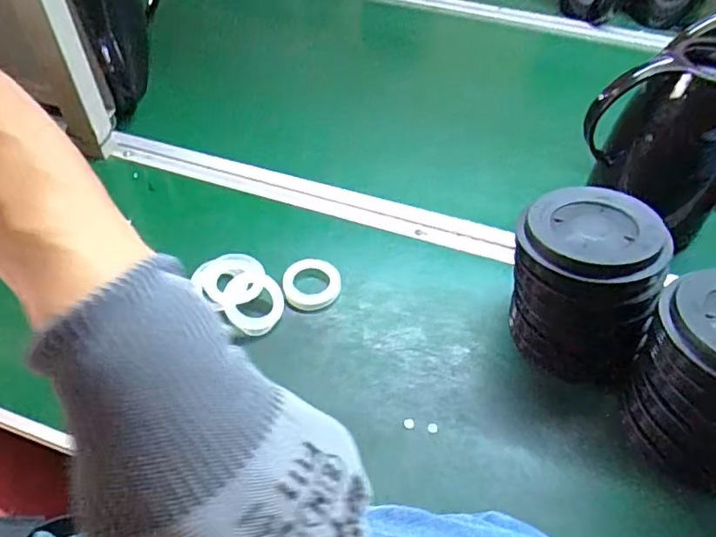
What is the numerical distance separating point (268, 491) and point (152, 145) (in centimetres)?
64.7

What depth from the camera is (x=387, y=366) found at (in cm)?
53.2

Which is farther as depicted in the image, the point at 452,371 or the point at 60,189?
the point at 452,371

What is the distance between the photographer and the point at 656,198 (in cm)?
61.9

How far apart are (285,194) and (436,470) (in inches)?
14.57

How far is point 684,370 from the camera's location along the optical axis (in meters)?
0.46

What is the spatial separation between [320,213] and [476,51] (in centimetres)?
73.1

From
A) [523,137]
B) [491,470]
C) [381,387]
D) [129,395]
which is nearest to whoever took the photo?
[129,395]

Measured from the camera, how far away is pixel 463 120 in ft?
4.62

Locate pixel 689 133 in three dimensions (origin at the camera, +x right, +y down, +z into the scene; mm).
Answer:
(330, -134, 569)

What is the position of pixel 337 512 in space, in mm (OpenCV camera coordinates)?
(-7, 77, 181)

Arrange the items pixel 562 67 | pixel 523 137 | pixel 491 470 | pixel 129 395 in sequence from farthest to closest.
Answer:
1. pixel 523 137
2. pixel 562 67
3. pixel 491 470
4. pixel 129 395

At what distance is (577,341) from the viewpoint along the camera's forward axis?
507 mm

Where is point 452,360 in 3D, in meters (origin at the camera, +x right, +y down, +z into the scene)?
(0.089, 0.087, 0.537)

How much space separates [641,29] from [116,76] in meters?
0.88

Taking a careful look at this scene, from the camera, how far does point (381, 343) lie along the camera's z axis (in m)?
0.55

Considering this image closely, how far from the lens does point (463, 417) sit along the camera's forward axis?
499 mm

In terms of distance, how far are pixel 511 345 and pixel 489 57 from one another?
866mm

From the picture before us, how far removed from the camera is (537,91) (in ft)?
4.19

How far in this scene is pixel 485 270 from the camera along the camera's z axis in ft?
2.01

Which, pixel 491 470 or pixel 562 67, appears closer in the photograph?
pixel 491 470

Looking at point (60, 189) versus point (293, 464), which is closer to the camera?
point (293, 464)

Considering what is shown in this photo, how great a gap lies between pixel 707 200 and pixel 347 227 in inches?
15.38
